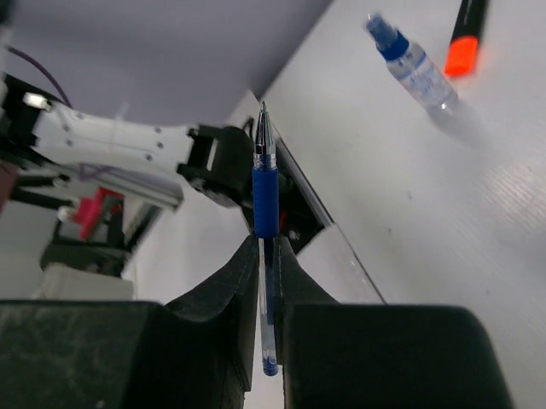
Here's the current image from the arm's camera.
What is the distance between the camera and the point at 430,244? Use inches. 11.8 inches.
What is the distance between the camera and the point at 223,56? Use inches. 24.2 inches.
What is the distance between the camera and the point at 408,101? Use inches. 14.7 inches.
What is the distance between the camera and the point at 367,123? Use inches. 16.1 inches.
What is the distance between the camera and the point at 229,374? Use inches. 2.4 inches.
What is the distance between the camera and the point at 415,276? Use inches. 11.9 inches.
